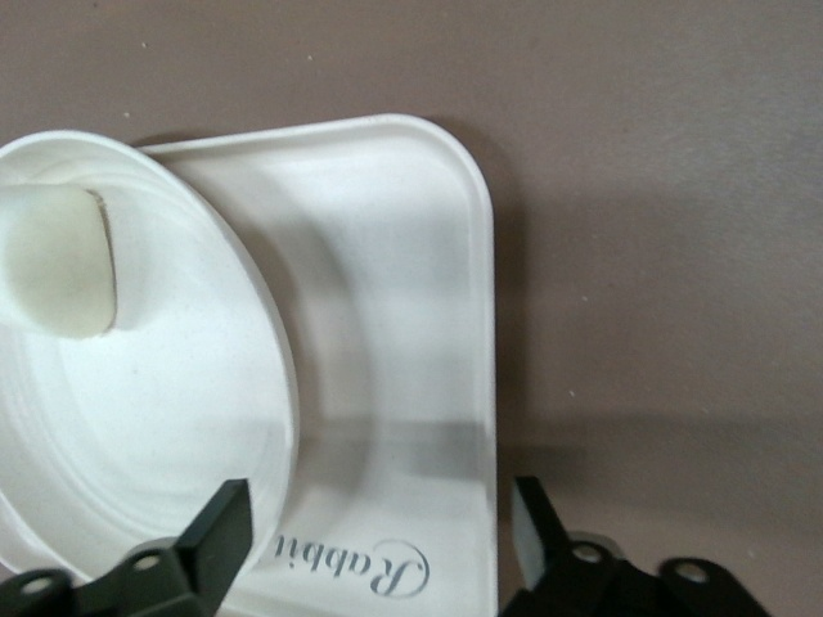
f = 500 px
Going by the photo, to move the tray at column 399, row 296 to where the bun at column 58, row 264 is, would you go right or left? left
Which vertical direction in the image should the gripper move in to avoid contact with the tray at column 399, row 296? down
